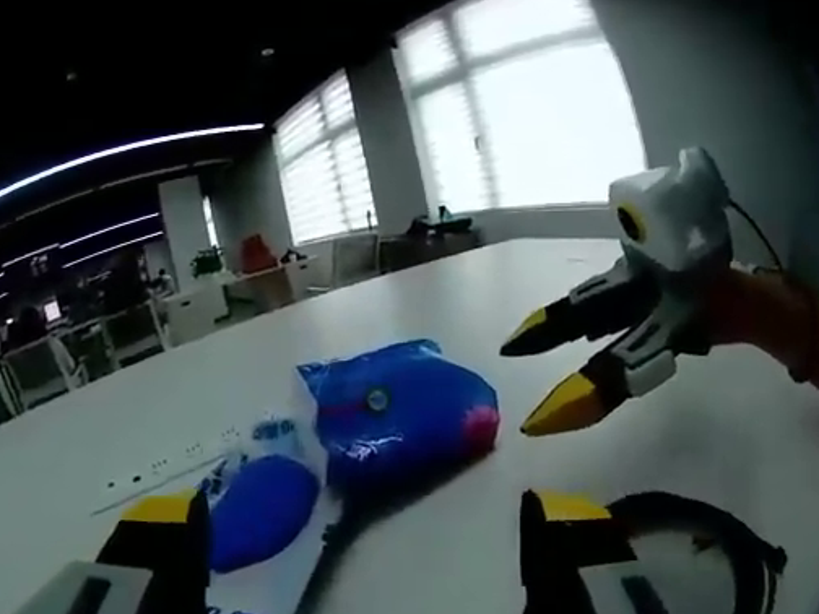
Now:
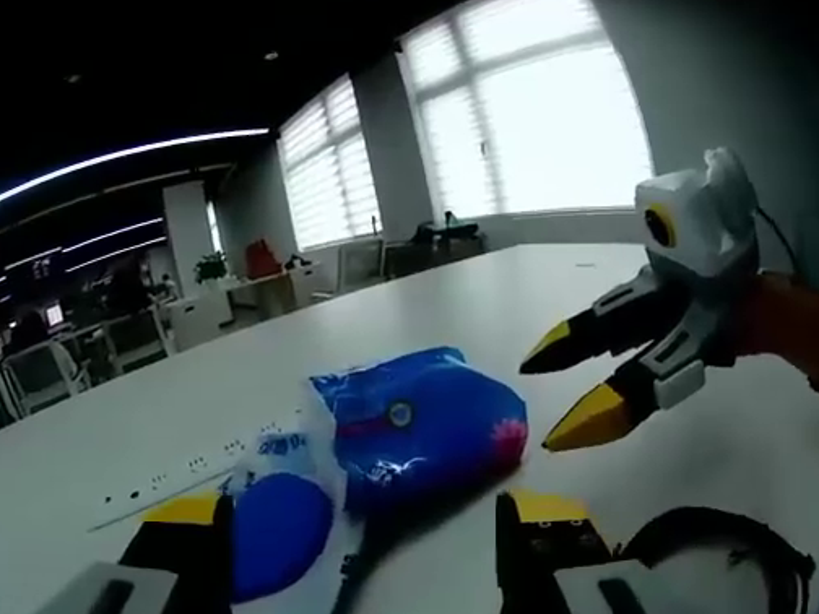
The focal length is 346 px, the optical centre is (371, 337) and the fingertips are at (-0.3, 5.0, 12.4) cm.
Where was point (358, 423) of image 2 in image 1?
[338, 406]
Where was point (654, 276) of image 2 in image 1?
[628, 268]
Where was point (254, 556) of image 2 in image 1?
[244, 530]
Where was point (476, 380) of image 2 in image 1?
[450, 370]
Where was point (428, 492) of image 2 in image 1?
[405, 470]
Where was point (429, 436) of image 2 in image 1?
[405, 419]
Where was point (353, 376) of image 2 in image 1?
[335, 365]
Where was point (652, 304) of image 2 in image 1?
[625, 294]
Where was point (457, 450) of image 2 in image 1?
[431, 432]
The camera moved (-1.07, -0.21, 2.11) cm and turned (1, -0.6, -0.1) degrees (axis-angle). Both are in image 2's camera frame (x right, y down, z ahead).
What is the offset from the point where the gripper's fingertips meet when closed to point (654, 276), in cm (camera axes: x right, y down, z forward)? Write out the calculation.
In image 1: (628, 268)
Lens distortion: too large to triangulate
Estimated depth ≈ 17.8 cm
Right of the camera ≈ 19.7 cm
Down from the camera ≈ -4.2 cm
From the fingertips = (right, down, depth) − fingertips = (19.7, -4.2, 17.8) − (-0.3, 5.0, 12.4) = (20.0, -9.2, 5.4) cm
Is that point where the fingertips would close? no
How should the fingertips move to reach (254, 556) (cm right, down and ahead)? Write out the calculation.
In image 1: (244, 530)
Lens distortion: too large to triangulate
Estimated depth ≈ 16.2 cm
Right of the camera ≈ -6.8 cm
Down from the camera ≈ 12.6 cm
From the fingertips = (right, down, depth) − fingertips = (-6.8, 12.6, 16.2) − (-0.3, 5.0, 12.4) = (-6.5, 7.6, 3.8) cm
Is that point where the fingertips would close? no
